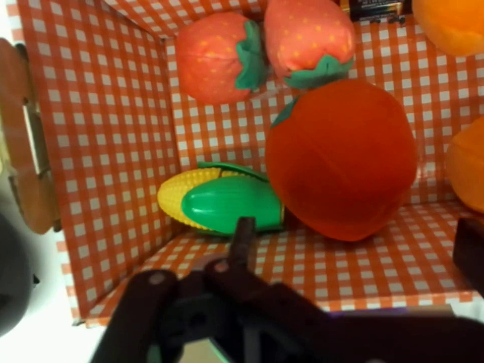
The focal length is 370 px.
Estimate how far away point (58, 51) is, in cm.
16.8
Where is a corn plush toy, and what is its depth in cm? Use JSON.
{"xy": [230, 201], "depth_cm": 20.9}
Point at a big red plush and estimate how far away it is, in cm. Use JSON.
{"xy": [341, 161], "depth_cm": 17.2}
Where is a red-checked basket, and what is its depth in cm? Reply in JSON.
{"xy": [109, 126], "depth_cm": 19.5}
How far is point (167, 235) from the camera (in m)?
0.233
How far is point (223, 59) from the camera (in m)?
0.195
